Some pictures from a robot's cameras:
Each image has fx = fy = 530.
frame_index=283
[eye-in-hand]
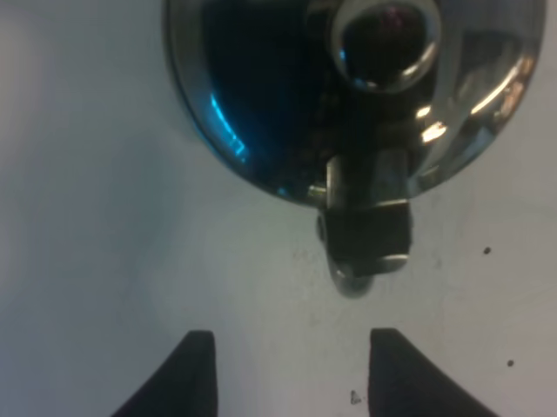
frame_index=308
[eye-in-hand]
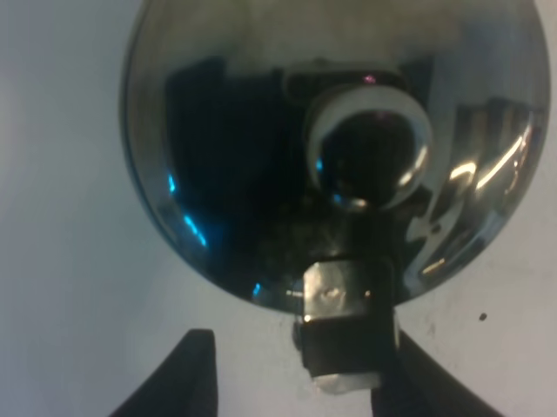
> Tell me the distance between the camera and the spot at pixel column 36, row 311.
20.6 centimeters
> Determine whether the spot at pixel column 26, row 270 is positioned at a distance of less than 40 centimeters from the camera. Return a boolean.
true
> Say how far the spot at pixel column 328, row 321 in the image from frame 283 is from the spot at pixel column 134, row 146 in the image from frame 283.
11.1 centimeters
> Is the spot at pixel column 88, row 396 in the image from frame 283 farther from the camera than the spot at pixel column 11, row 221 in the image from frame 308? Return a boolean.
true
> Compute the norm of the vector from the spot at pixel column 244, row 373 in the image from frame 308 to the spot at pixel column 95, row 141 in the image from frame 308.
11.0 centimeters
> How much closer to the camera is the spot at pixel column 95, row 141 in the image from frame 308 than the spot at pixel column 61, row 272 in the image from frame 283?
3.7 centimeters
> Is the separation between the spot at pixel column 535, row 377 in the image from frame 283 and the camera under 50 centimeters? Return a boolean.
true
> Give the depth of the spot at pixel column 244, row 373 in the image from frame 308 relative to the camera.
21.9 centimeters
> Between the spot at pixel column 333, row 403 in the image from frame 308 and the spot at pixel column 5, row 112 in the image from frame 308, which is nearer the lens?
the spot at pixel column 5, row 112 in the image from frame 308
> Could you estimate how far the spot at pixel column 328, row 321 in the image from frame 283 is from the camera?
23.4 centimeters
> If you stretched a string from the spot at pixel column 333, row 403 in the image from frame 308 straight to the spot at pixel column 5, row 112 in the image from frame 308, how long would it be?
16.9 centimeters
